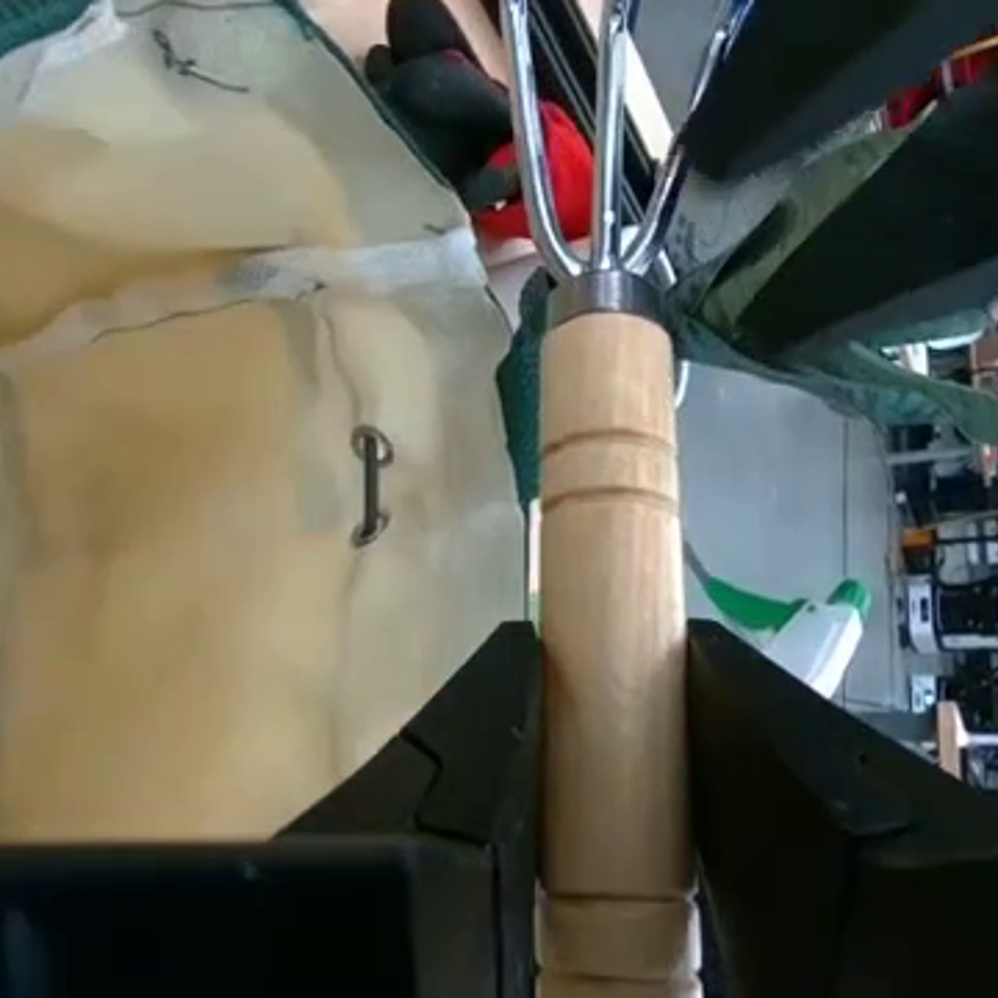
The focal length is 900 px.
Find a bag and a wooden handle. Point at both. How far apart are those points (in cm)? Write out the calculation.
Bag: at (51, 259), depth ≈ 18.6 cm
Wooden handle: at (616, 855), depth ≈ 8.7 cm
Difference across the image ≈ 13.6 cm
Depth difference = 18.6 - 8.7 = 9.9 cm
Distance = sqrt(difference across the image^2 + depth difference^2) = sqrt(13.6^2 + 9.9^2) = 16.8 cm
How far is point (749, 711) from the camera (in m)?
0.079
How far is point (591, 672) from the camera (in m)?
0.094
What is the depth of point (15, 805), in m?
0.211
